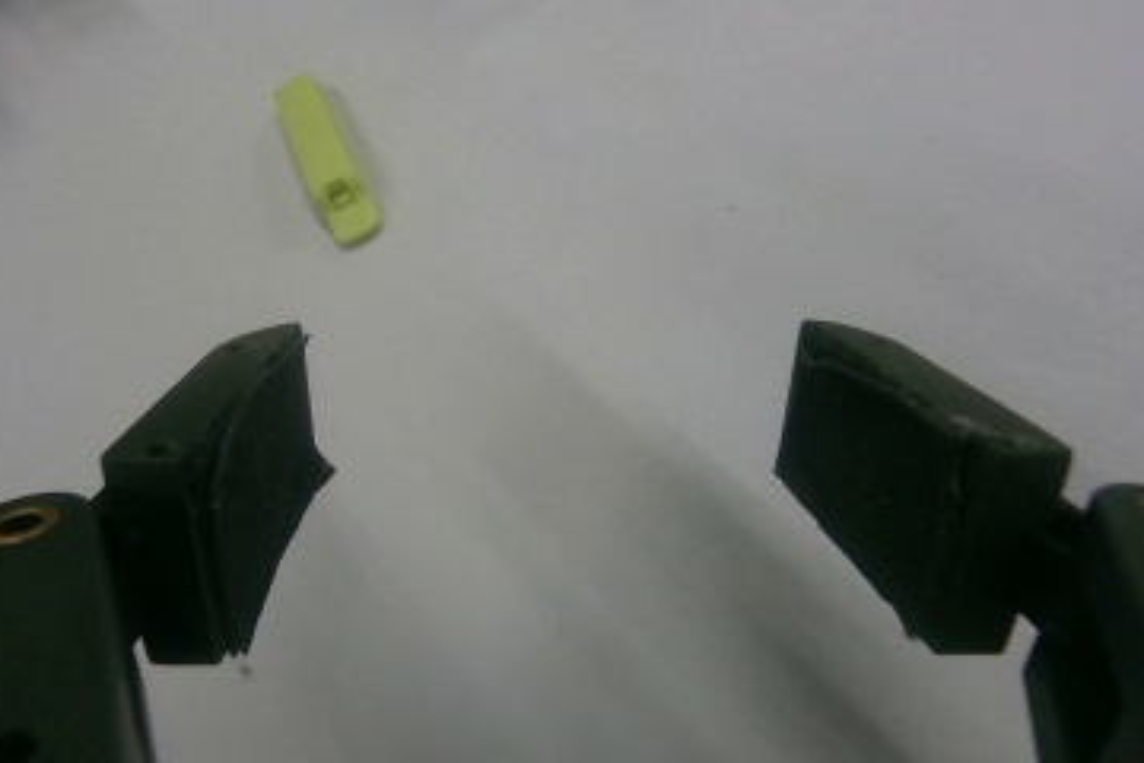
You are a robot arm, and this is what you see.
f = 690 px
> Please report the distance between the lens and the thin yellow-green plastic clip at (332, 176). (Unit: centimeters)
17.9
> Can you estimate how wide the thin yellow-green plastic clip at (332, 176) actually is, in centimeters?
1.4
